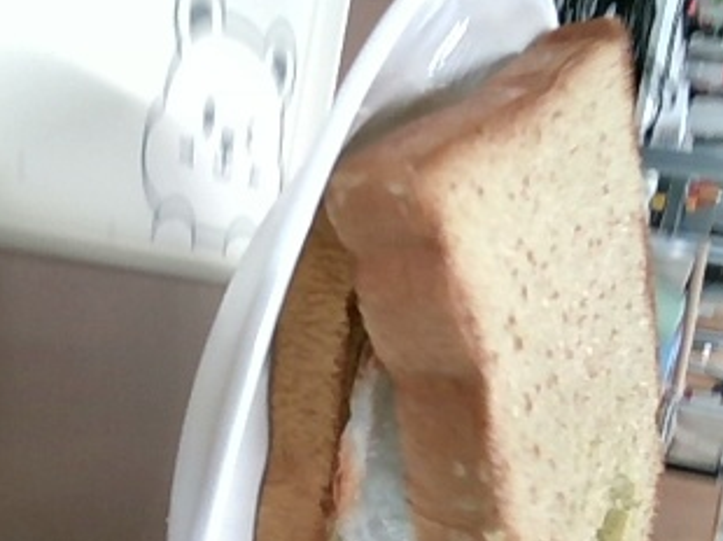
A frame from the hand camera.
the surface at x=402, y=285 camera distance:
6.0 inches.
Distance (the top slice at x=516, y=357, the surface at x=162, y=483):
9.0 inches.
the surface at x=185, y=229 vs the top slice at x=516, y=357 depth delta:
6.9 inches.
